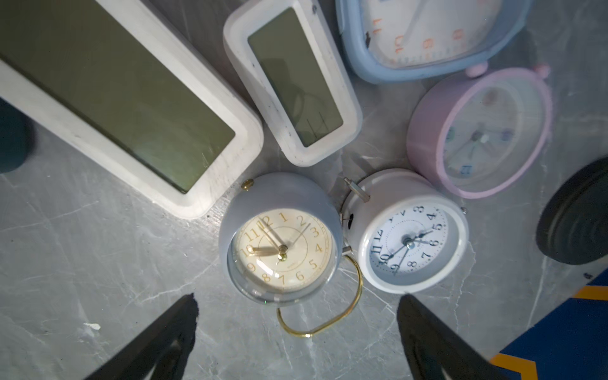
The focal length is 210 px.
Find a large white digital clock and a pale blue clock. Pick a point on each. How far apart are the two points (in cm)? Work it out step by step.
Large white digital clock: pixel (125, 98), depth ~ 10.0 cm
Pale blue clock: pixel (428, 33), depth ~ 11.8 cm
Offset in the image plane ~ 15.9 cm
Depth offset = 11.8 - 10.0 = 1.8 cm
Straight-line distance = sqrt(offset in the image plane**2 + depth offset**2) = sqrt(15.9**2 + 1.8**2) = 16.0 cm
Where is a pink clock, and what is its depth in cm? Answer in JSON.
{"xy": [476, 131], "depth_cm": 15.5}
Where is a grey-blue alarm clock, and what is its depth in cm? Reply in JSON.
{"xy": [282, 243], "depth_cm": 14.1}
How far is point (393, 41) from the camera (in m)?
0.117
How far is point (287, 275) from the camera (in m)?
0.150
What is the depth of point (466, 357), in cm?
6.1
